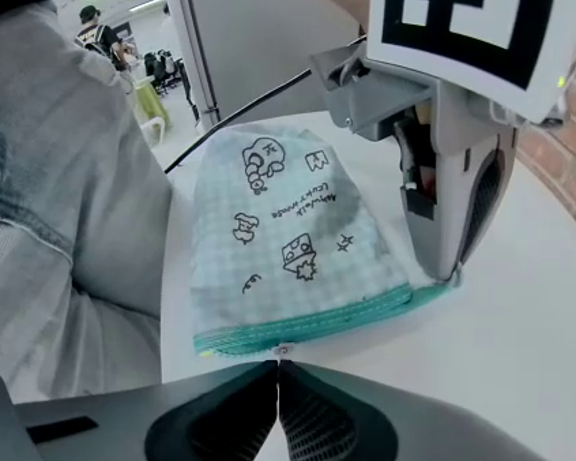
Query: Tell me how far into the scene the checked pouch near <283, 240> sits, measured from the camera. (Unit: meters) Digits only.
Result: 0.144
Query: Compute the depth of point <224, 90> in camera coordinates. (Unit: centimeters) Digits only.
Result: 58.3
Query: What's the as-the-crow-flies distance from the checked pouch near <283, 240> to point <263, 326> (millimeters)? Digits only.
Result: 60
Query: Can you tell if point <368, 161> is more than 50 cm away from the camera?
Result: No.
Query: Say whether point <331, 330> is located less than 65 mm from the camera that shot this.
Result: No.
